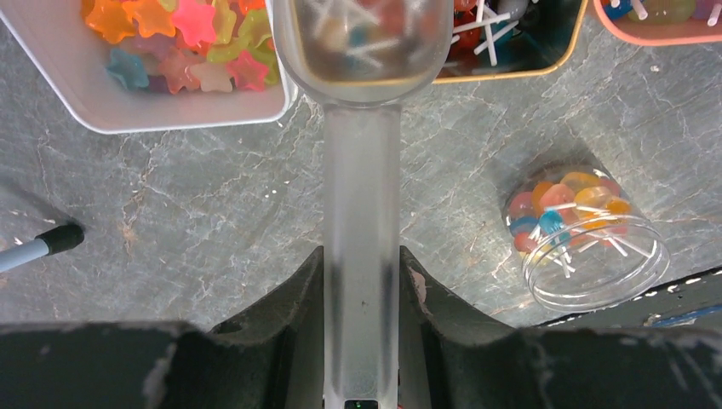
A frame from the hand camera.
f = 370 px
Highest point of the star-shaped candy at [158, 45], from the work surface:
22 mm
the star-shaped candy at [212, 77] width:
18 mm
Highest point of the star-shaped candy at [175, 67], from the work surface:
26 mm
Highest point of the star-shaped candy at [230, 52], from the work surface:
24 mm
